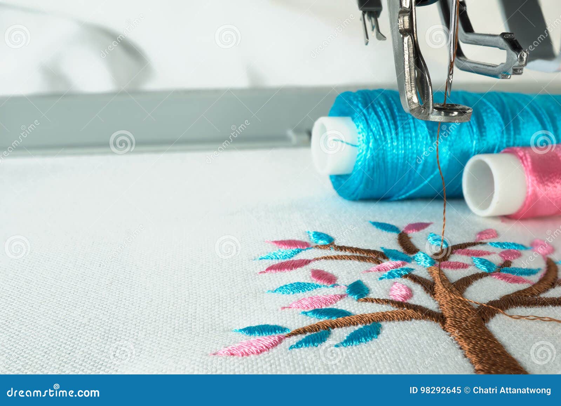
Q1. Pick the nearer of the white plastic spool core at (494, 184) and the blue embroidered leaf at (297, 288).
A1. The blue embroidered leaf

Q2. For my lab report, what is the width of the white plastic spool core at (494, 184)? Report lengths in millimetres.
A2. Approx. 18 millimetres

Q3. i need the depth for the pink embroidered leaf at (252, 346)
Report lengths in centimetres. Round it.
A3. Approx. 15 centimetres

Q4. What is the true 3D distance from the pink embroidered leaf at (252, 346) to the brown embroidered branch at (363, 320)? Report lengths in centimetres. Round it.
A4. Approx. 2 centimetres

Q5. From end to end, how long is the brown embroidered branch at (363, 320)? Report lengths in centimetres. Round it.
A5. Approx. 3 centimetres

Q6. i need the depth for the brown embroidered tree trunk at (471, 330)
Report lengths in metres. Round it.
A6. Approx. 0.15 metres

